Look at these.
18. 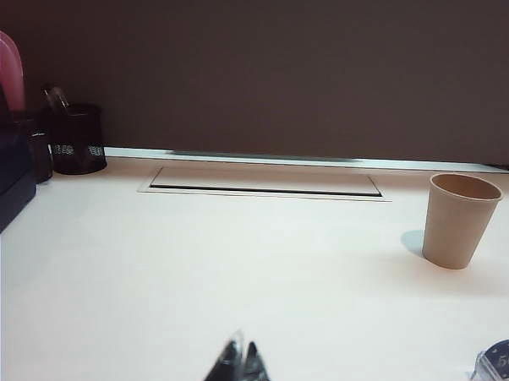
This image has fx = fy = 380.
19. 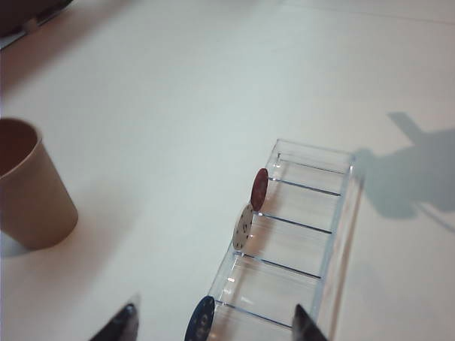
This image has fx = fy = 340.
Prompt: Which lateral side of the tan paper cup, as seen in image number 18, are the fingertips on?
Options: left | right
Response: left

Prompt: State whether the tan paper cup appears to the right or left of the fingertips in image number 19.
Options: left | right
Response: left

